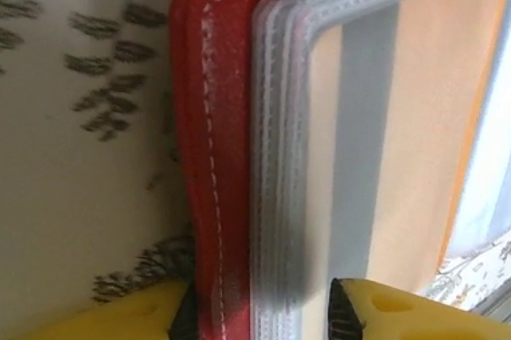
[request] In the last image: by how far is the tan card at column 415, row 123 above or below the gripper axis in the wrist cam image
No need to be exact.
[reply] 27 mm up
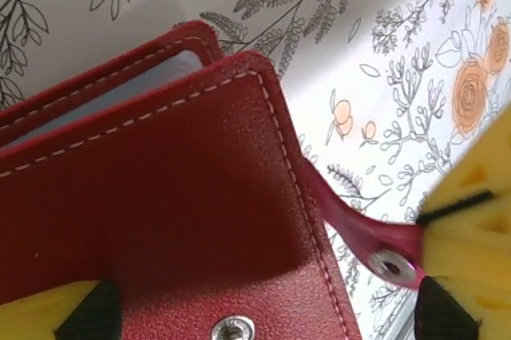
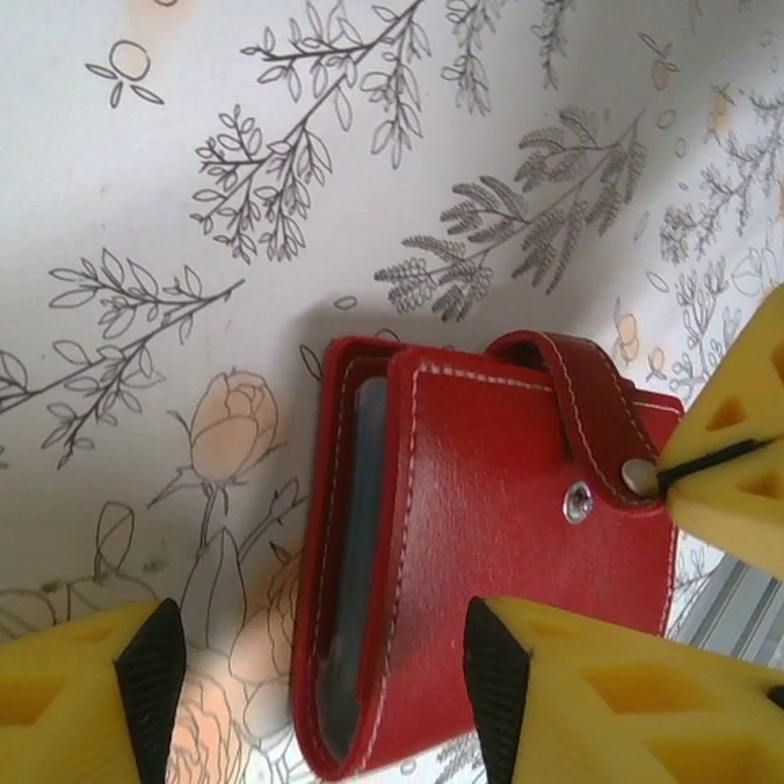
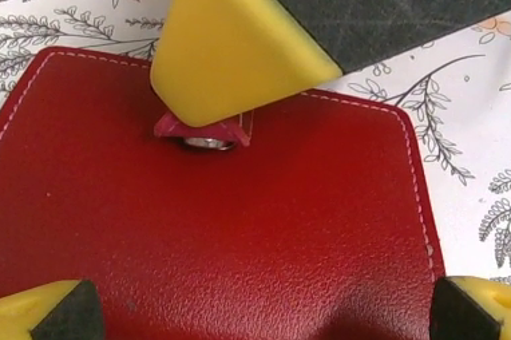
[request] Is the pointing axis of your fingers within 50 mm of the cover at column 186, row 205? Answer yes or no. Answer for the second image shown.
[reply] Yes
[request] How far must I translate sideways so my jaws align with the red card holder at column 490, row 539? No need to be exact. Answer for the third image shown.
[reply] 30 mm right
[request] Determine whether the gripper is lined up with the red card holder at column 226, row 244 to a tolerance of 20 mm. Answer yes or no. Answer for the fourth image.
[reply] Yes
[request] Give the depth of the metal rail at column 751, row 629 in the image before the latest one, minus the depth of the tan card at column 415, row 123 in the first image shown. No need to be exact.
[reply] 151 mm
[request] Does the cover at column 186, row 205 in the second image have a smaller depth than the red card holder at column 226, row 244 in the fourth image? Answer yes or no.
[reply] Yes
